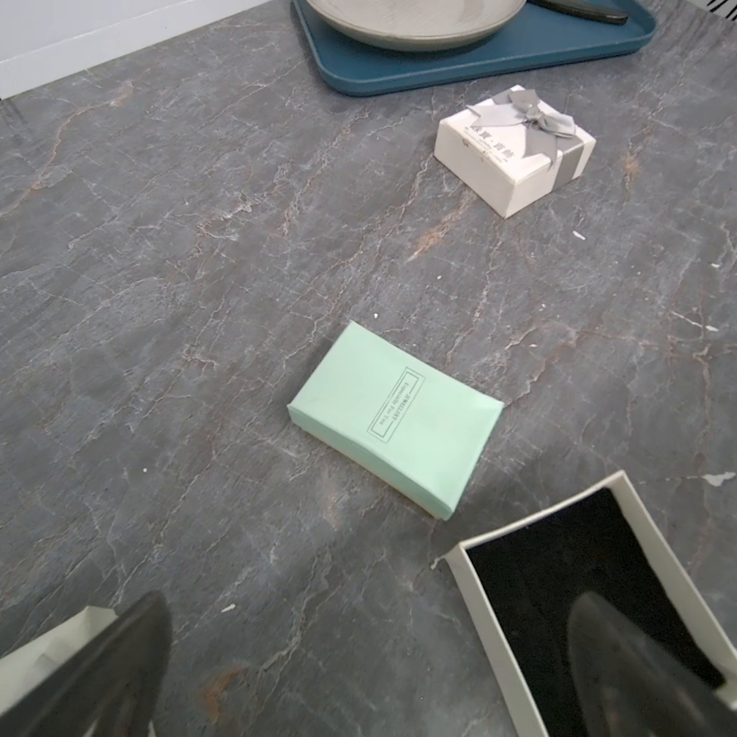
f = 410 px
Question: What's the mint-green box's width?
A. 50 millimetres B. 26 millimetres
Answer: A

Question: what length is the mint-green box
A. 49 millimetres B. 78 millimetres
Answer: B

